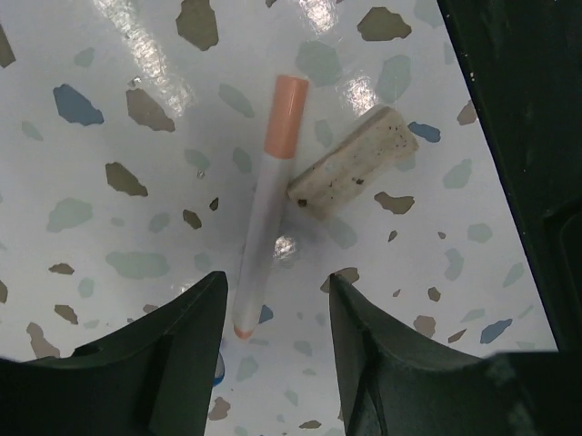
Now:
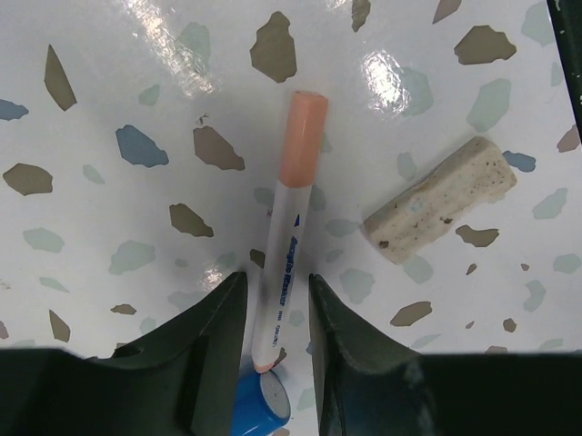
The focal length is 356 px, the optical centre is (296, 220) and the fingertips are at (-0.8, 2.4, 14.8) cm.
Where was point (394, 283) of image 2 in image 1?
[320, 247]
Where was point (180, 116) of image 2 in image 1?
[113, 78]
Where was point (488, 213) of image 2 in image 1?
[402, 180]
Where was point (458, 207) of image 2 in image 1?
[368, 168]
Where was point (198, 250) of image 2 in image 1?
[134, 209]
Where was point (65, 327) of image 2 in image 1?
[3, 287]
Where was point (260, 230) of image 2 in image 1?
[192, 190]
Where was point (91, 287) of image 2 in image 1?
[29, 245]
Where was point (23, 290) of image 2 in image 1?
out of view
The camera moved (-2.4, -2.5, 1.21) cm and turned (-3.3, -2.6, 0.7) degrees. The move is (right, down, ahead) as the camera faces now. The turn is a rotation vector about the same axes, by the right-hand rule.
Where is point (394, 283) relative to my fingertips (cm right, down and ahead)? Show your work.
Same point in image 1: (320, 247)
Lens distortion: small
With the camera's turn undone = (320, 247) rotated by (3.3, 2.6, -0.7) degrees = (336, 226)
Parallax in x = 336 - 394 = -58 px
Pixels from centre = 336 - 296 = 40 px
Depth = (focal length · move right - pixels from centre · move ahead) / parallax = (356 · (-2.4) - 40 · 1.21) / (-58) = (-854.4 - 48.4) / (-58) = -902.8 / (-58) = 15.6 cm
Right of the camera = (x - centre x) · depth / focal length = (394 - 296) · 15.6 / 356 = 4.3 cm
Down from the camera = (y - centre y) · depth / focal length = (283 - 220) · 15.6 / 356 = 2.8 cm
From the fingertips = (right, down, depth) - fingertips = (4.3, 2.8, 15.6) - (-0.8, 2.4, 14.8) = (5.1, 0.4, 0.8) cm
Would the fingertips close on that exact spot? no
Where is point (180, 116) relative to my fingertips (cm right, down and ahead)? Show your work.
Same point in image 1: (113, 78)
Lens distortion: small
With the camera's turn undone = (113, 78) rotated by (3.3, 2.6, -0.7) degrees = (127, 59)
Parallax in y = 59 - 116 = -57 px
Pixels from centre = 59 - 220 = -161 px
Depth = (focal length · move down - pixels from centre · move ahead) / parallax = (356 · (-2.5) - (-161) · 1.21) / (-57) = (-890 - (-194.81)) / (-57) = -695.19 / (-57) = 12.2 cm
Right of the camera = (x - centre x) · depth / focal length = (180 - 296) · 12.2 / 356 = -4.0 cm
Down from the camera = (y - centre y) · depth / focal length = (116 - 220) · 12.2 / 356 = -3.6 cm
From the fingertips = (right, down, depth) - fingertips = (-4.0, -3.6, 12.2) - (-0.8, 2.4, 14.8) = (-3.2, -6.0, -2.6) cm
Would the fingertips close on that exact spot? no
